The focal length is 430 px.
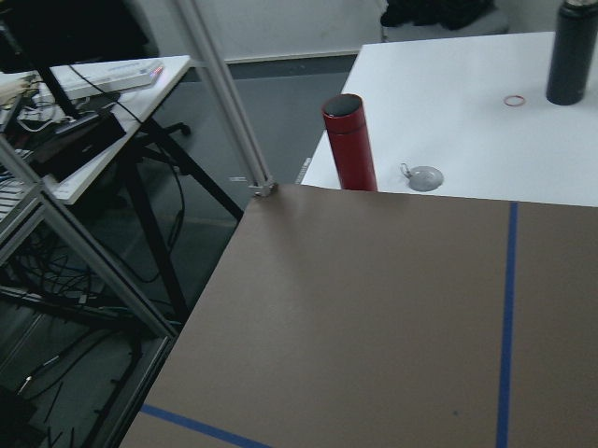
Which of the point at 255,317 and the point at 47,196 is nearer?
the point at 255,317

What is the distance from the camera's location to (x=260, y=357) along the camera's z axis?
0.551 meters

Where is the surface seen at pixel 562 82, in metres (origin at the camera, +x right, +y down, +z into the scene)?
(0.465, -0.253, 0.761)

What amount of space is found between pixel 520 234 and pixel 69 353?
156.3cm

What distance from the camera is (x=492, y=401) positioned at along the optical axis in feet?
1.453

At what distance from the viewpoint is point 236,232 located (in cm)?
72.2

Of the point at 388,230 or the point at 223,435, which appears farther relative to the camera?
the point at 388,230

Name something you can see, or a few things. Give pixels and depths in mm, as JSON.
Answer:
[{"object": "black bottle", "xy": [572, 51], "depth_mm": 720}, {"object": "red bottle", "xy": [349, 142], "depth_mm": 648}]

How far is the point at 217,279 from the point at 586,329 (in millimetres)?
478

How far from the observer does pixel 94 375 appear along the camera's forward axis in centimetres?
147.3

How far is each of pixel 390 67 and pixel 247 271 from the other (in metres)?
0.644

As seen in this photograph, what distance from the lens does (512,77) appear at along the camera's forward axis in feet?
2.874

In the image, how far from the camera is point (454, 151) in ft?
2.520

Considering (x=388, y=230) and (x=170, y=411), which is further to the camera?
(x=388, y=230)

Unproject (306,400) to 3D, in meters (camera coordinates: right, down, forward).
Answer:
(0.009, 0.201, 0.497)

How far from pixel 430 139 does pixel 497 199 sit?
193 mm

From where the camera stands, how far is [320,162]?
83.5cm

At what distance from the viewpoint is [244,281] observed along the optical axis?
644 mm
